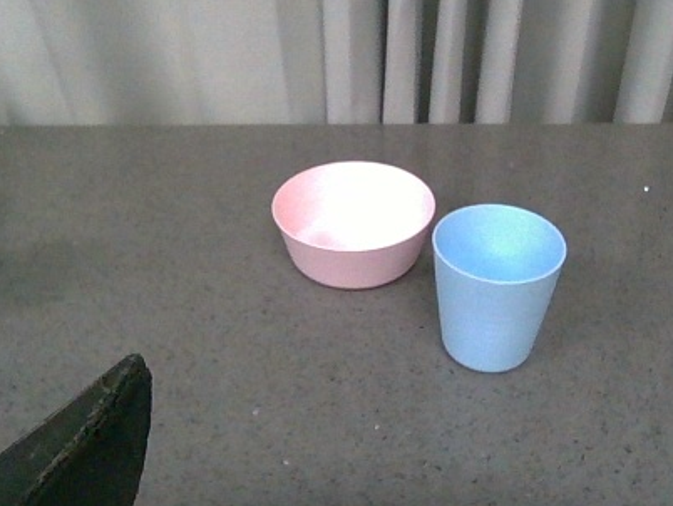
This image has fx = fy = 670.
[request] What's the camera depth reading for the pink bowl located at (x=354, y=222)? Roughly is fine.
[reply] 54 centimetres
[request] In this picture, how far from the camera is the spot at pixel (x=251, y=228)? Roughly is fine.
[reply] 55 centimetres
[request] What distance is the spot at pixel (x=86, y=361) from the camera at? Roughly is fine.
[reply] 44 centimetres
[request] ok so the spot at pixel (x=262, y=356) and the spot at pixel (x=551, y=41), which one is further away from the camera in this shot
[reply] The spot at pixel (x=551, y=41)
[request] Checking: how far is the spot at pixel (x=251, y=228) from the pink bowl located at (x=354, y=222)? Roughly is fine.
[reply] 8 centimetres
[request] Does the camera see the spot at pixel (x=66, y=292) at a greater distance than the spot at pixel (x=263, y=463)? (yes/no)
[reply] Yes
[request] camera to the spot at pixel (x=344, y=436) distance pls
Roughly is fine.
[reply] 38 centimetres
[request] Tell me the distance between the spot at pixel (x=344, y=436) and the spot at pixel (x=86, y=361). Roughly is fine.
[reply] 18 centimetres
